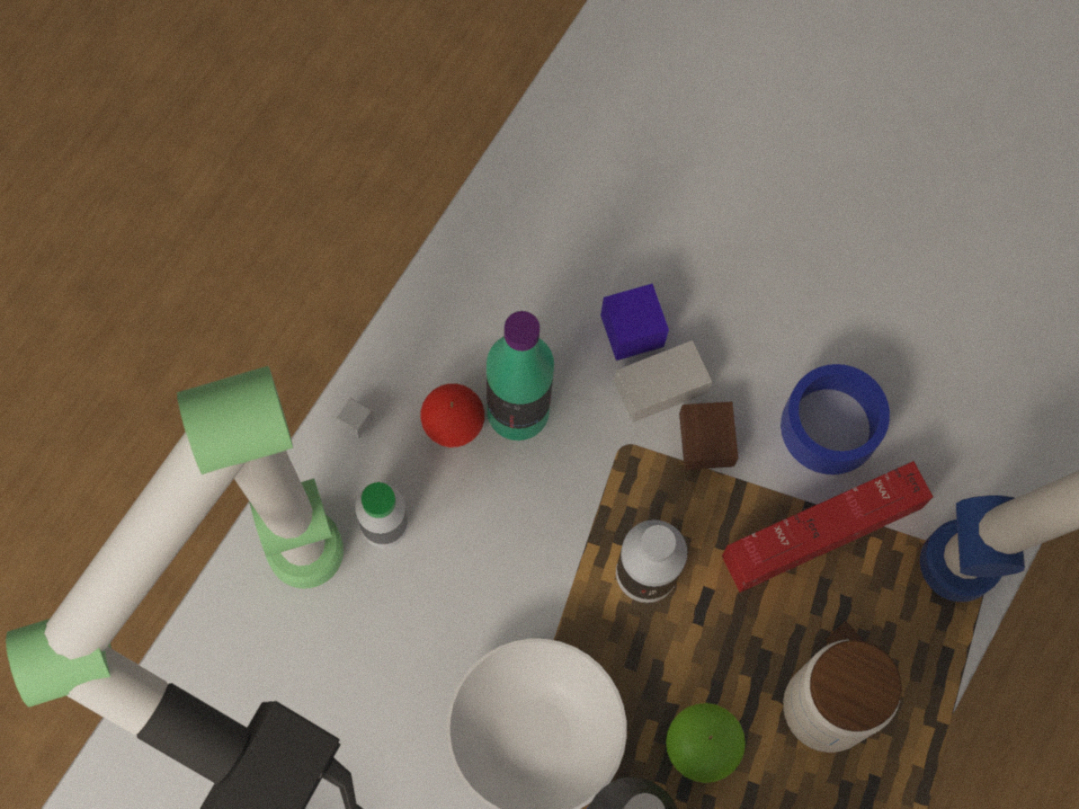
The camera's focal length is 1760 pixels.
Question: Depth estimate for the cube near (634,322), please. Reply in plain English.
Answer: In this image, the depth of the cube near (634,322) is roughly 1.66 m.

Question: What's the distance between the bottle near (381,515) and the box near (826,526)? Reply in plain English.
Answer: distance from the bottle near (381,515) to the box near (826,526) is roughly 0.41 m

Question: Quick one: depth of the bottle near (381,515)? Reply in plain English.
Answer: From where the picture was taken, the bottle near (381,515) is about 1.55 m away.

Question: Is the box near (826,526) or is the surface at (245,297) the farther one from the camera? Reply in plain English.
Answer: For the box near (826,526) versus the surface at (245,297), the deeper object is the surface at (245,297).

